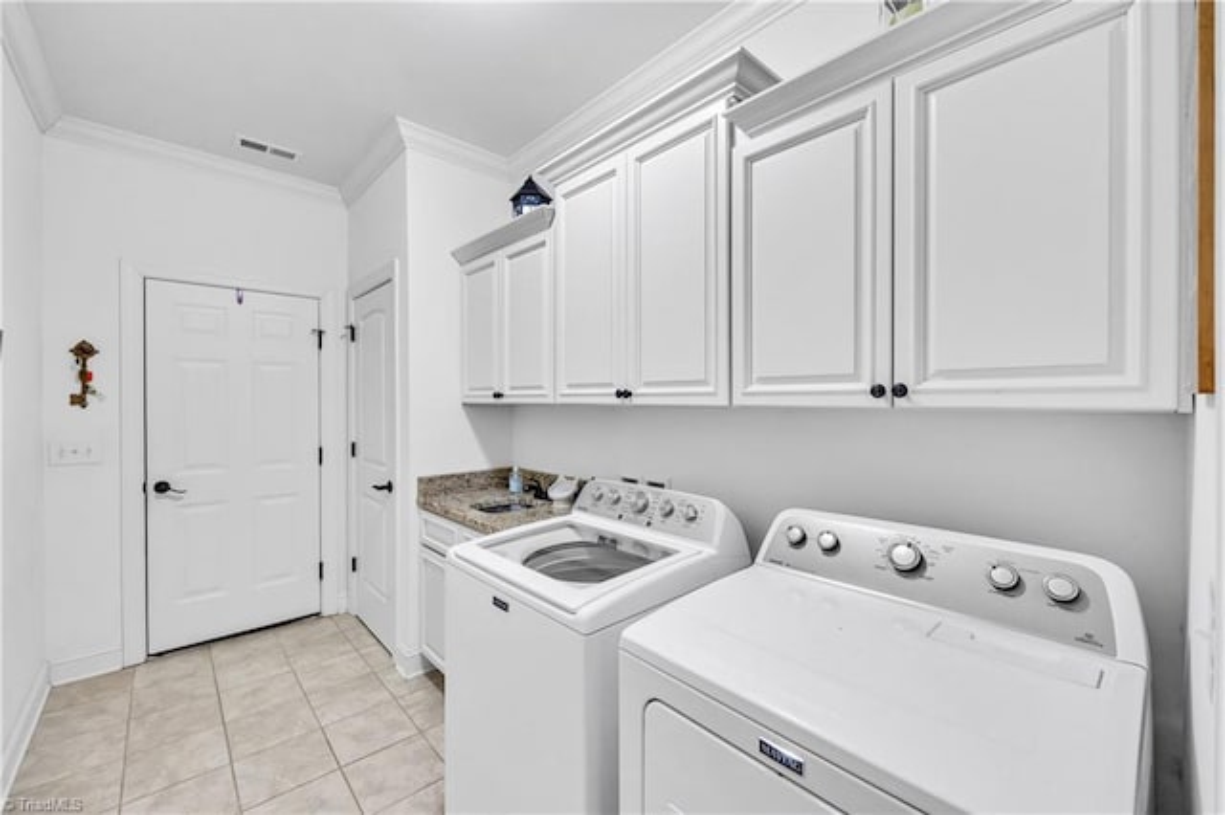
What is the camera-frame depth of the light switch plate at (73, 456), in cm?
256.4
